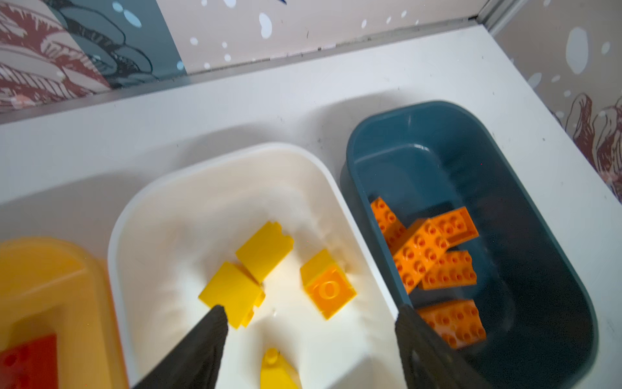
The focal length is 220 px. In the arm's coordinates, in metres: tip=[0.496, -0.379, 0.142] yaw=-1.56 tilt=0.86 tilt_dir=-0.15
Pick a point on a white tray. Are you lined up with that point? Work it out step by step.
White tray: pixel (175, 208)
Spot straight below the gripper: (287, 297)
Error right in the image ~ -0.096 m
Error up in the image ~ 0.065 m
Image right, in the arm's axes = (cos(yaw), sin(yaw)) = (cos(-1.56), sin(-1.56)) = (0.011, -1.000)
Image up, in the arm's axes = (-sin(yaw), cos(yaw)) = (1.000, 0.011)
Move = error right * image right + error up * image up = -0.096 * (0.011, -1.000) + 0.065 * (1.000, 0.011) = (0.064, 0.097) m
Target = tip + move = (0.496, -0.379) + (0.064, 0.097) = (0.560, -0.282) m
Distance to move = sqrt(0.064**2 + 0.097**2) = 0.116 m
Lined up (within 0.02 m)? 0.116 >= 0.02, so no
